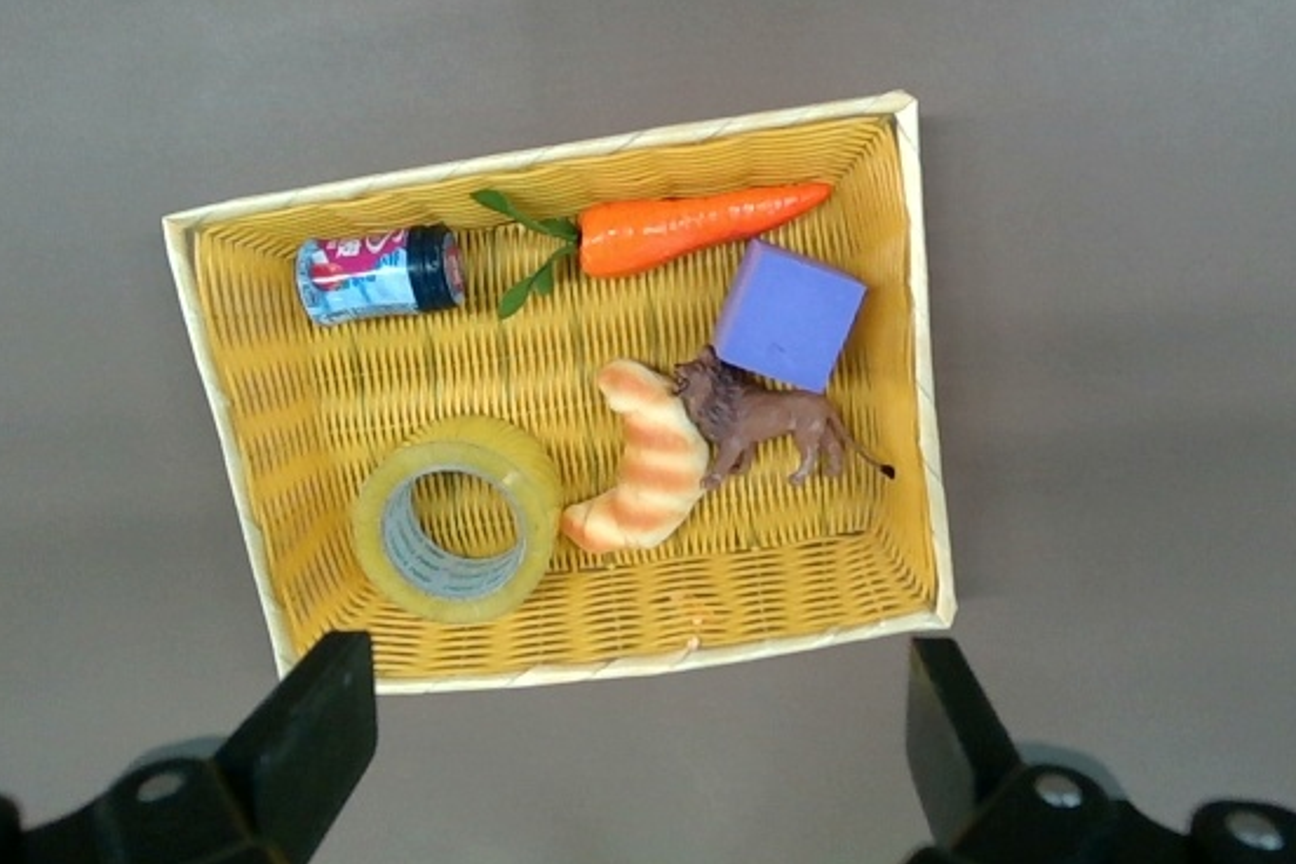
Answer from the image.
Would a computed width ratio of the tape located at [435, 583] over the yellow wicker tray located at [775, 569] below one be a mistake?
no
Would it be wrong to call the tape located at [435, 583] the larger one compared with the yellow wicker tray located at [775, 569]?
yes
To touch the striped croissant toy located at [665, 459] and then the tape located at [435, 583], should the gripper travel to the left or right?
left
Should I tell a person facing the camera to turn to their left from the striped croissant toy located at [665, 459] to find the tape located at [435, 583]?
no
